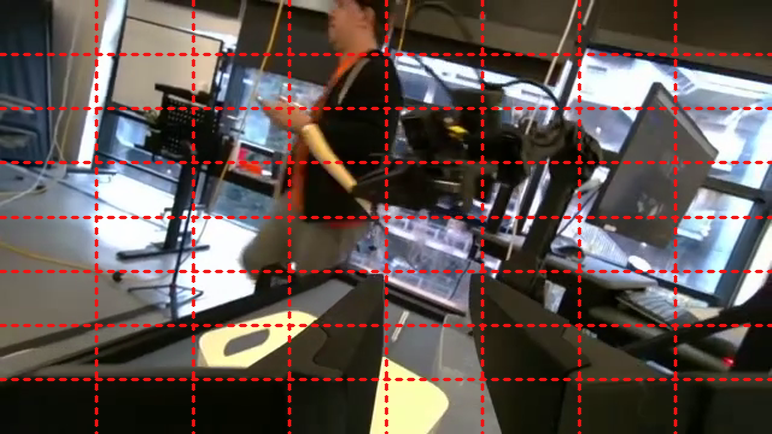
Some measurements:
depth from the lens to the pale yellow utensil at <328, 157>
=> about 0.387 m
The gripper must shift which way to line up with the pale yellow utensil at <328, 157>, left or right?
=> left
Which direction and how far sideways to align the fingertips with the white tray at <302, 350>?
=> left: 0.024 m
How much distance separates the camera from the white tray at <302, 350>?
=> about 0.063 m
